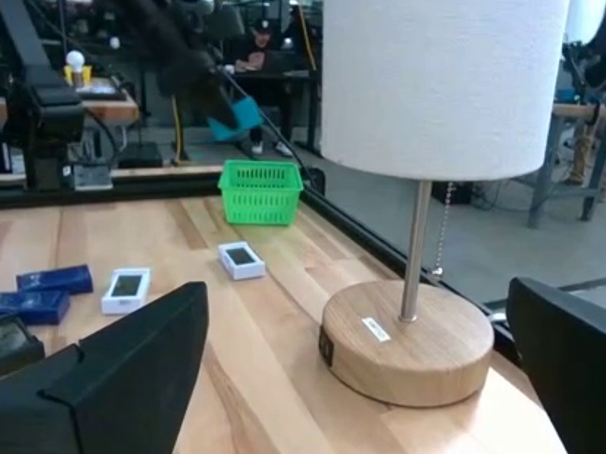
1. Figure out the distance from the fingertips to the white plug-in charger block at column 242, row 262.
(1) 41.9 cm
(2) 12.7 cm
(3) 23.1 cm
(1) 41.9 cm
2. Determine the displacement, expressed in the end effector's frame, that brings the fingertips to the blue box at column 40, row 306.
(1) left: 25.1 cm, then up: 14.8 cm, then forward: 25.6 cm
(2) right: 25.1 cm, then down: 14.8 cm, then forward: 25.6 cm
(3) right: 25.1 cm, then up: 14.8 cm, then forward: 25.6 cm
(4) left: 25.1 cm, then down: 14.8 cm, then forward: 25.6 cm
(4) left: 25.1 cm, then down: 14.8 cm, then forward: 25.6 cm
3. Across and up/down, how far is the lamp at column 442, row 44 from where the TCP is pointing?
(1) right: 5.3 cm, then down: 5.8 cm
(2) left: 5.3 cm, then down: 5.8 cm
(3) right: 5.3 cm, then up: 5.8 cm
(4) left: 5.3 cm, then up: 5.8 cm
(3) right: 5.3 cm, then up: 5.8 cm
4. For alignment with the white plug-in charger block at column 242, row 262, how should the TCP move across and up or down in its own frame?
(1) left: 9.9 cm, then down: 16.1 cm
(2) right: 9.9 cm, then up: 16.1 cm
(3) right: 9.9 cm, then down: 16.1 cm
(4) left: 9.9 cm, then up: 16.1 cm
(1) left: 9.9 cm, then down: 16.1 cm
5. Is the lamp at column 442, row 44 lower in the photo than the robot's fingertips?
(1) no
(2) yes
(1) no
